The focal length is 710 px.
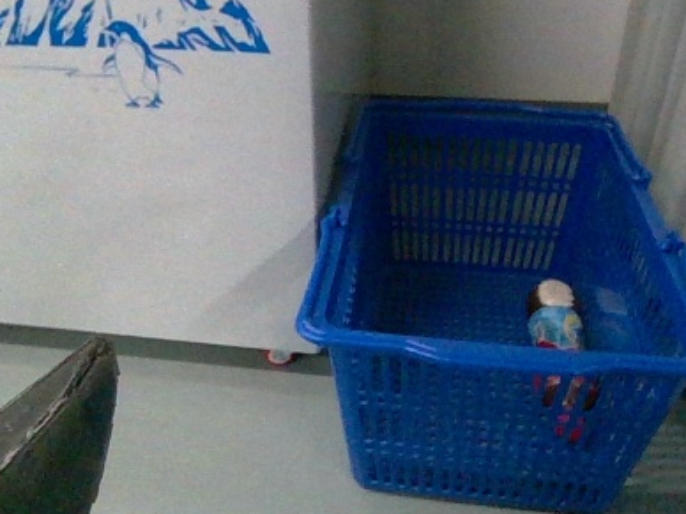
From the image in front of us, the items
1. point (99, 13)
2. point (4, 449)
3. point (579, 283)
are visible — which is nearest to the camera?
point (4, 449)

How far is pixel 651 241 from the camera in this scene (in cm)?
62.9

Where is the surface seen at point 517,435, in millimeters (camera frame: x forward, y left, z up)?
(649, -158, -161)

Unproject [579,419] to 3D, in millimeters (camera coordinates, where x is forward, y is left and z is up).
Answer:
(619, -204, -140)

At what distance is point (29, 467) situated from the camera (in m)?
0.079

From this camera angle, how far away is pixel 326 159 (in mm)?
723

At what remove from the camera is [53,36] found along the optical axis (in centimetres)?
61.3

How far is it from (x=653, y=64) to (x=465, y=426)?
569 millimetres

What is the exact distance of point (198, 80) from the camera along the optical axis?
627 millimetres

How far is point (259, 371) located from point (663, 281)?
465mm

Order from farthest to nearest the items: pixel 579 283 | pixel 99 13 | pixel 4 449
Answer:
pixel 579 283 → pixel 99 13 → pixel 4 449

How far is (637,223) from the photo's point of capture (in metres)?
0.670

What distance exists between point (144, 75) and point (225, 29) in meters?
0.090

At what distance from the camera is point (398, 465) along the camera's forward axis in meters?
0.703

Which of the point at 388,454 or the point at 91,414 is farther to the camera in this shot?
the point at 388,454

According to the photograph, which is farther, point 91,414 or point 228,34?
point 228,34

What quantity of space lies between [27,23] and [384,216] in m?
0.472

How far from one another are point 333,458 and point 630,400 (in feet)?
1.073

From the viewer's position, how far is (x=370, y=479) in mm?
727

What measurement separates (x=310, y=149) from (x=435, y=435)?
29.1 cm

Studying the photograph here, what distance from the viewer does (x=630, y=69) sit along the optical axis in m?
1.006

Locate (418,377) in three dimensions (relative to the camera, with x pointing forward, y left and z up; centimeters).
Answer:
(61.2, -6.4, -10.2)

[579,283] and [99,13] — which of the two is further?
[579,283]
